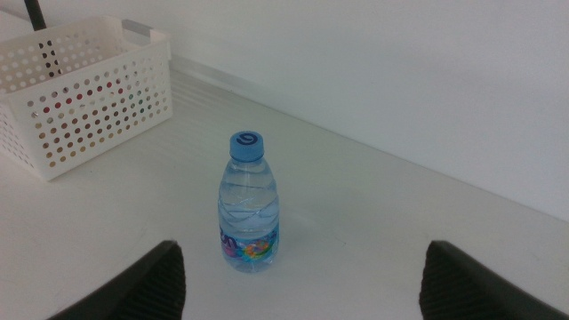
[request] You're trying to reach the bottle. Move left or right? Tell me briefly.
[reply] Going by the photo, left.
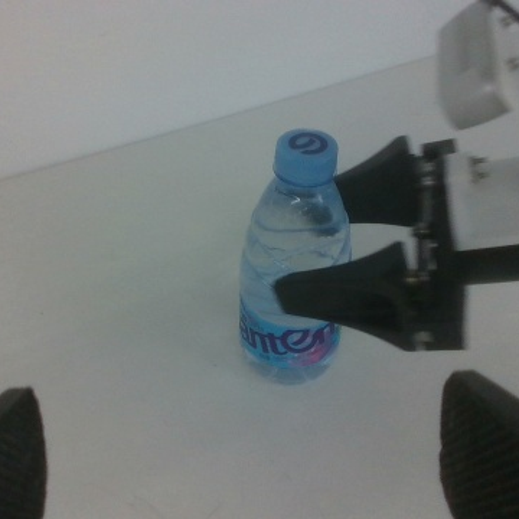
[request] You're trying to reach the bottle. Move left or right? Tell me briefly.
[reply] Going by the photo, right.
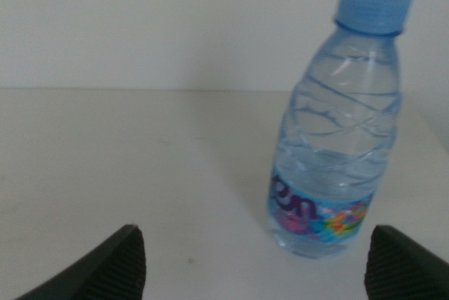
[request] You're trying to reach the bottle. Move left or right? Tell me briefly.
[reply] Going by the photo, right.
